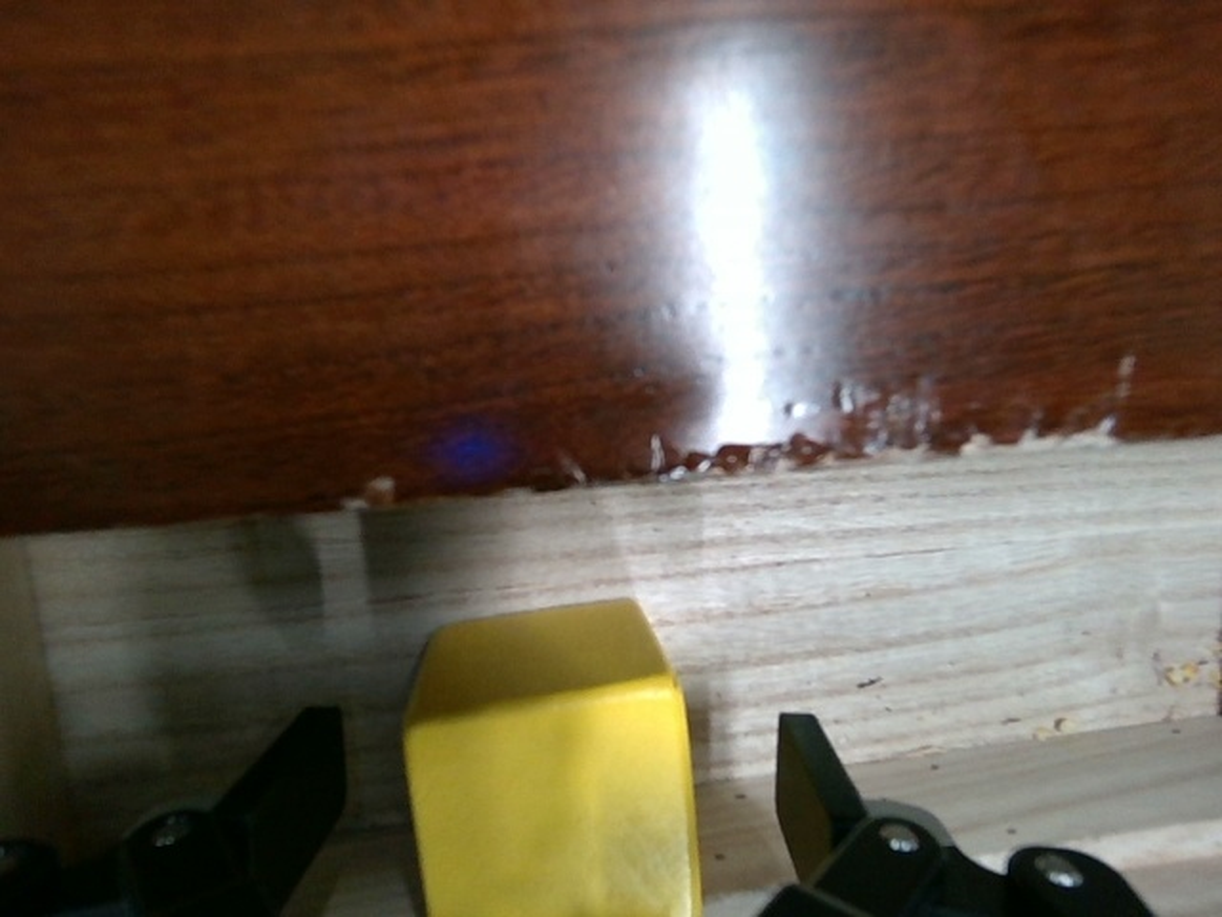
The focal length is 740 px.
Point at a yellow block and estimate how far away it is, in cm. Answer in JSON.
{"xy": [545, 730], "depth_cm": 12.6}
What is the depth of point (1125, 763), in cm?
18.5
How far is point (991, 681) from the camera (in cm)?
19.3
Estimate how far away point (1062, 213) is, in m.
0.089
